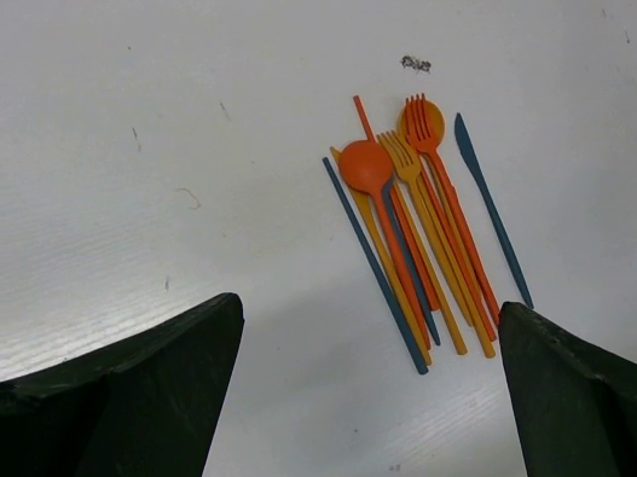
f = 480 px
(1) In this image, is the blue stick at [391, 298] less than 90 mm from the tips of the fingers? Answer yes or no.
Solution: no
